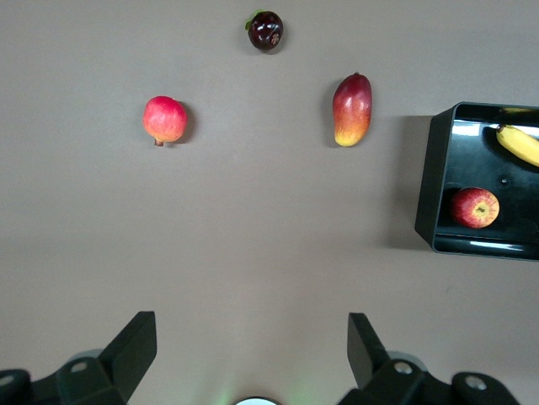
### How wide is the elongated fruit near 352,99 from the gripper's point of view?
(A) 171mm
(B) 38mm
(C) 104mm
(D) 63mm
D

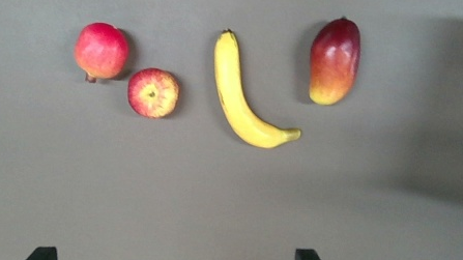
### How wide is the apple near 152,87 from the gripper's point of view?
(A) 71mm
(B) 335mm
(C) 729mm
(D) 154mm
A

